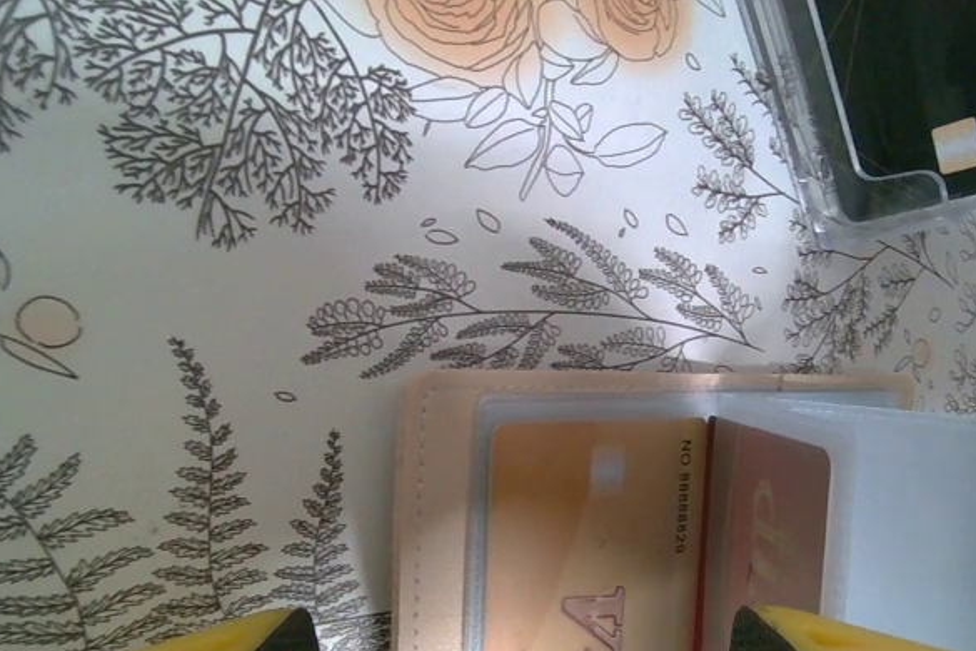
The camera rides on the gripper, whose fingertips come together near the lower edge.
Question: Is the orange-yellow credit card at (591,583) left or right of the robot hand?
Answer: right

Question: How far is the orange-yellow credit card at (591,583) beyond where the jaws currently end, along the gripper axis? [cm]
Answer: ~3 cm

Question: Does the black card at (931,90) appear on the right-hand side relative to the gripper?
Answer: yep

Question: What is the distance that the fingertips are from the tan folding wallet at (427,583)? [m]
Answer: ~0.03 m

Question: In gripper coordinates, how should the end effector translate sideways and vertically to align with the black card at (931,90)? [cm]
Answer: 9 cm right / 7 cm up

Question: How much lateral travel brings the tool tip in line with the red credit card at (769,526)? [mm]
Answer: 46 mm right

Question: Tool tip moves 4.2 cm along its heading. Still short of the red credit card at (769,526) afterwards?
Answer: nope

